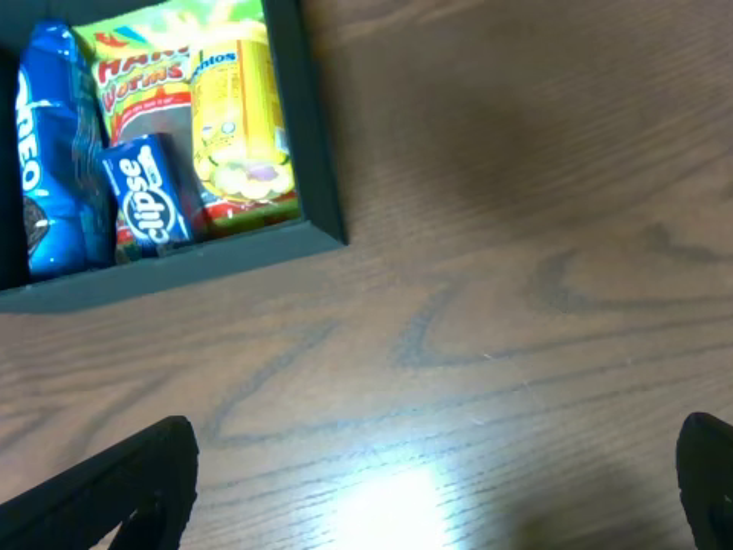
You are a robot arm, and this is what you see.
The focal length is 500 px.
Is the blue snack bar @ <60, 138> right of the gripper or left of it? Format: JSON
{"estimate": "left"}
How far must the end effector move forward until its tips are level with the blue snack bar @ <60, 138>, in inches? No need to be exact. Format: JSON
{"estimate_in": 10}
